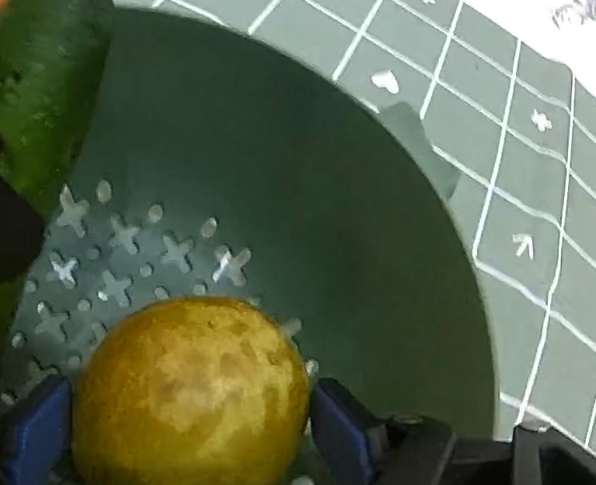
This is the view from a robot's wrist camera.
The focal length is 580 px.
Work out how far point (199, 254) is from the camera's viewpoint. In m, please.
The depth is 0.212 meters.
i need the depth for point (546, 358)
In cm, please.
Roughly 25.3 centimeters from the viewpoint.
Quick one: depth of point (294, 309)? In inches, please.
I'd say 8.1 inches.
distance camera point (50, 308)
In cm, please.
That's 19.2 centimeters.
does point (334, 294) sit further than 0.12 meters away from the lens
Yes
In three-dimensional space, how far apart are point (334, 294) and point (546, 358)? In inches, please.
About 5.0 inches.
